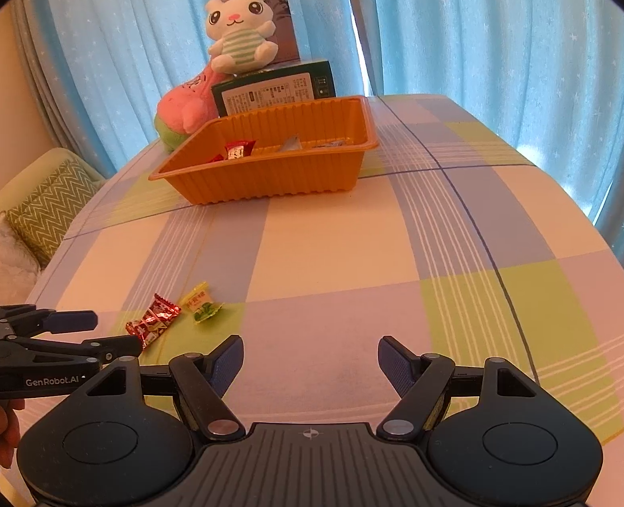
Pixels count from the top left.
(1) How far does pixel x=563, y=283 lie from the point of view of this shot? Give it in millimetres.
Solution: I'd estimate 194 mm.
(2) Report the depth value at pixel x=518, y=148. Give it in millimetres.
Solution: Close to 669 mm.
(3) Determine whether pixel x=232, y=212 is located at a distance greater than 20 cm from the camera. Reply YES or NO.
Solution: YES.
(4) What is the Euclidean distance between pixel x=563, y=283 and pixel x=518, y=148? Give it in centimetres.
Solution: Roughly 68.3 cm in a straight line.
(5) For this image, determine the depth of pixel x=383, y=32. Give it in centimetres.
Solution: About 58.1 cm.
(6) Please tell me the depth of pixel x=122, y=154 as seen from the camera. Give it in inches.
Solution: The camera is 43.9 in from pixel x=122, y=154.
